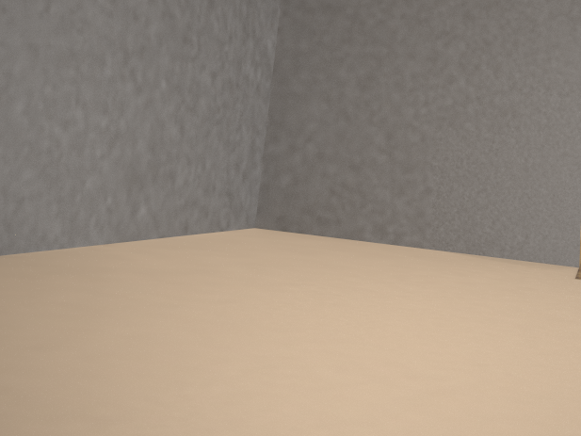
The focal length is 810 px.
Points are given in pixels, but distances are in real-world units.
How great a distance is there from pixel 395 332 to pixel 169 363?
35.1 inches

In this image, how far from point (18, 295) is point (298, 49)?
3.68 meters

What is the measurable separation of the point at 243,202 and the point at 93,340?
12.2 feet

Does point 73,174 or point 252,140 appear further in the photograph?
point 252,140

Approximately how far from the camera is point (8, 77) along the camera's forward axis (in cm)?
363

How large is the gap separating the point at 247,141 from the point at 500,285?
2.39m

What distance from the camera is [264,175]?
630 cm

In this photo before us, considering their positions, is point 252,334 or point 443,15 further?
point 443,15

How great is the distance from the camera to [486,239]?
5.72 m

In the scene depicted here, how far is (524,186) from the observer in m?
5.61

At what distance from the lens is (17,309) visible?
2.73 metres

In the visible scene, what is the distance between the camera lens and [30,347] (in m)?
2.27

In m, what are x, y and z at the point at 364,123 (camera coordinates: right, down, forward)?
(0.54, -0.67, 6.00)

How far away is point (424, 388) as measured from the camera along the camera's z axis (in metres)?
2.18

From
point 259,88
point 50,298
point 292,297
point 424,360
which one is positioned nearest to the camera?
point 424,360

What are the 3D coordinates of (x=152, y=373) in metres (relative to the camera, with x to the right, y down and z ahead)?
(-0.32, 0.35, 2.12)

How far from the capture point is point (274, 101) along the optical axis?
6259mm

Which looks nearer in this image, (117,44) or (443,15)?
(117,44)

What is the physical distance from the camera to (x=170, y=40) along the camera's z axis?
4.80m

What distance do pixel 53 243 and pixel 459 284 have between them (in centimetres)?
196

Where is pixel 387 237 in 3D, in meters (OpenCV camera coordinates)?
(0.69, 0.14, 5.97)

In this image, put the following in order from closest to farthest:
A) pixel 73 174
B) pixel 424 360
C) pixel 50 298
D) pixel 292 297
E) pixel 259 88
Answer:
1. pixel 424 360
2. pixel 50 298
3. pixel 292 297
4. pixel 73 174
5. pixel 259 88

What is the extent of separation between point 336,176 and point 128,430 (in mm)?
4480
